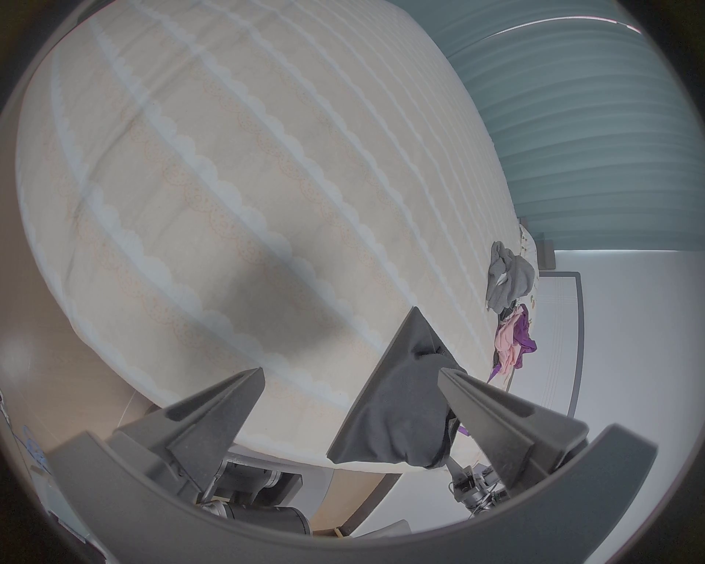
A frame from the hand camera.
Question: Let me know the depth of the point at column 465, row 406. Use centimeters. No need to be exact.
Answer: 7 centimeters

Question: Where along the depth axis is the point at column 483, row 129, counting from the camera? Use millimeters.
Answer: 646 millimeters

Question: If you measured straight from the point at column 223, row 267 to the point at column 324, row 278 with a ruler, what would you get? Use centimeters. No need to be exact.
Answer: 9 centimeters

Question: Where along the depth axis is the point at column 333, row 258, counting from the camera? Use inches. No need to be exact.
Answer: 7 inches

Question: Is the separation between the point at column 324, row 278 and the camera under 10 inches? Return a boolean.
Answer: true

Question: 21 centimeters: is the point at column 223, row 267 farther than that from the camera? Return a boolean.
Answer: false

